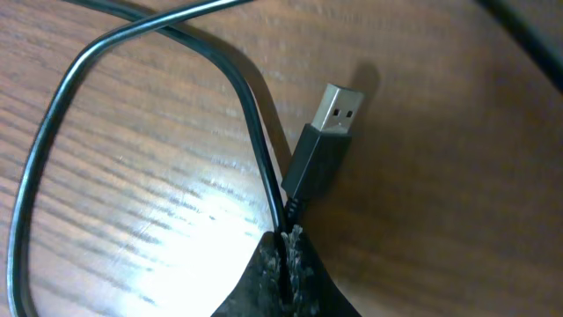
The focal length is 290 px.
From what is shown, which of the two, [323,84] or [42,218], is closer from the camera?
[323,84]

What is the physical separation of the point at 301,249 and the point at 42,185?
0.358 feet

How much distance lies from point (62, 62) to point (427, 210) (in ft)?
0.464

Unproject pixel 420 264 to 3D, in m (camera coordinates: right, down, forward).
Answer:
(0.046, 0.035, 0.092)

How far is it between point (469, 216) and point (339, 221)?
0.040 meters

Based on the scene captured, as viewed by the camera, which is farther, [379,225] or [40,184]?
[40,184]

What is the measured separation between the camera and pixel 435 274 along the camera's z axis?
92 mm

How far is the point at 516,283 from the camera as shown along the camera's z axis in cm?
8.8

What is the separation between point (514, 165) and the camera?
0.085 meters

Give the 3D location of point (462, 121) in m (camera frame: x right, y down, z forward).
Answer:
(0.056, -0.011, 0.086)

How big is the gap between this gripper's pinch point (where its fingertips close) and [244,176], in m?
0.031

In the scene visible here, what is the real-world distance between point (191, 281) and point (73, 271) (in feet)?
0.171

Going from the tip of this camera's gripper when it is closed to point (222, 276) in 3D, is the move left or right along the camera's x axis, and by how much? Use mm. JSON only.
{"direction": "left", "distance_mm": 21}

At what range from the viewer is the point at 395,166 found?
0.091 m

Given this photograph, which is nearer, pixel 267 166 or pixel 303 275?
pixel 303 275

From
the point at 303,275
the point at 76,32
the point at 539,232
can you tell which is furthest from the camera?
the point at 76,32

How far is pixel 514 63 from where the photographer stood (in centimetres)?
8.3

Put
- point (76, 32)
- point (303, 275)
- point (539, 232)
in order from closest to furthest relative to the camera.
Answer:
point (303, 275) → point (539, 232) → point (76, 32)

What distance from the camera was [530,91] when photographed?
0.082 meters

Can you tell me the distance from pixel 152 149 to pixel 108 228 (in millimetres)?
37

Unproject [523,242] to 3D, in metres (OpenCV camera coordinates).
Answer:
(0.075, 0.026, 0.086)

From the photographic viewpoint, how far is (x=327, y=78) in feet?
0.302

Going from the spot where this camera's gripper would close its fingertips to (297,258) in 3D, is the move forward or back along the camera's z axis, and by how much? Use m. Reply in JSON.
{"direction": "back", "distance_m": 0.022}

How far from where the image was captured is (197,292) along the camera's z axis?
0.107 m

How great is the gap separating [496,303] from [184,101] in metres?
0.122

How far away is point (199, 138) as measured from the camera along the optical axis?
101 mm

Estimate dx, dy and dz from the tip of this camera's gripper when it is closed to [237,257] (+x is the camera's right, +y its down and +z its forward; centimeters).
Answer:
(-1.5, 0.1, 0.8)
